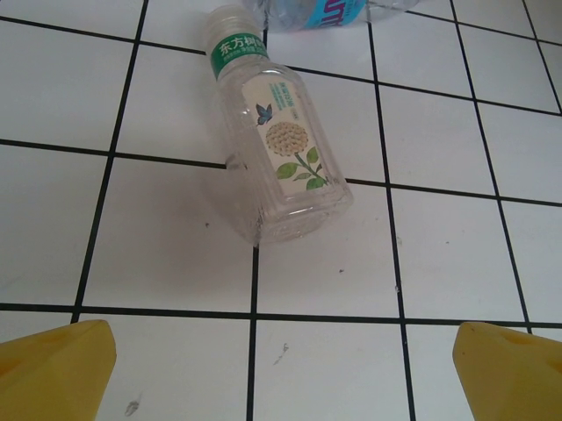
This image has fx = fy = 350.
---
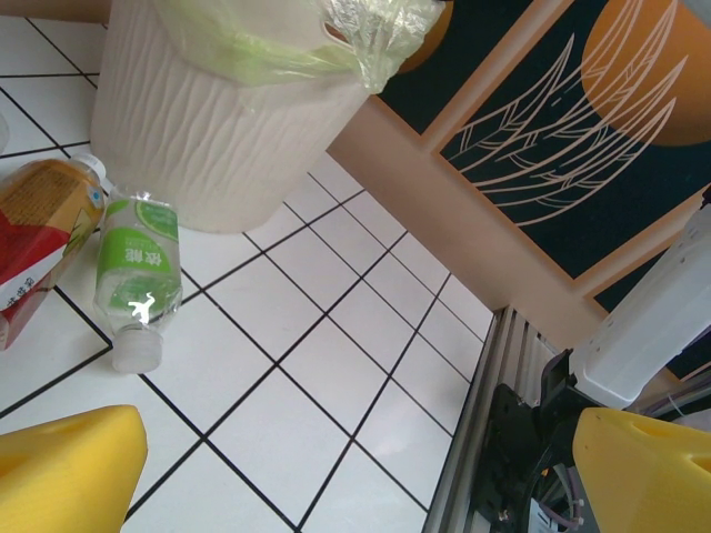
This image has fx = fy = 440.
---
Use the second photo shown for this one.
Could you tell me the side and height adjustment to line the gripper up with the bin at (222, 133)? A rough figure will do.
Adjust 12 cm to the left and 1 cm up.
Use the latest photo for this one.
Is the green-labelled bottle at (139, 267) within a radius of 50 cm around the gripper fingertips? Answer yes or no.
Yes
